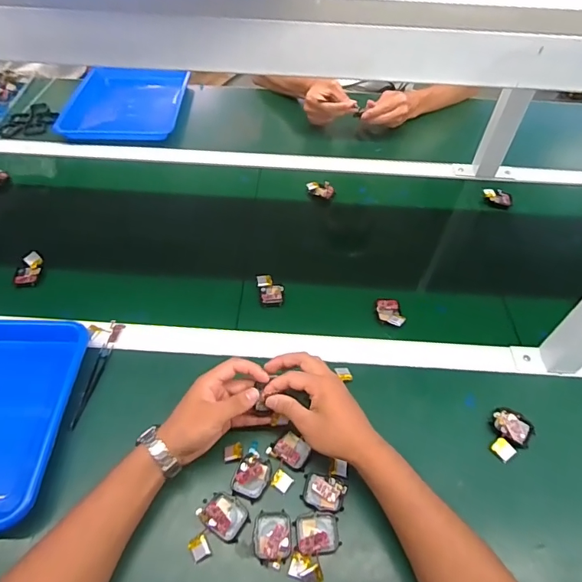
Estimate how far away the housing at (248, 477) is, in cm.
49.2
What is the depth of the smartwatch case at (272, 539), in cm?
45.6
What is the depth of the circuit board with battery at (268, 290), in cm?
65.6
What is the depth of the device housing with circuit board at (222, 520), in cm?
46.6
